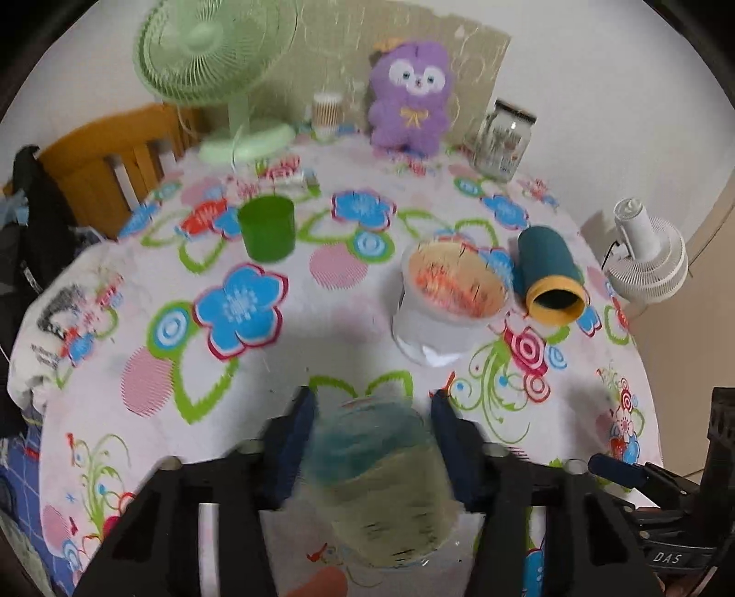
Depth of the green cup @ column 268, row 228 from the viewer? Tell me briefly. Don't guess: give "skip" if it isn't shown. Answer: Roughly 0.214m.
Which is closer: the spot at column 274, row 216, the spot at column 202, row 337? Answer in a sentence. Answer: Pretty sure it's the spot at column 202, row 337.
Point to the flowered table, then give the depth in m. Don't guess: give "skip" if it isn't shown. Answer: column 138, row 322, 0.197m
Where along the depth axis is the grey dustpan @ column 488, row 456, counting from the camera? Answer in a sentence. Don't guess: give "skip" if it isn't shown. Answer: skip
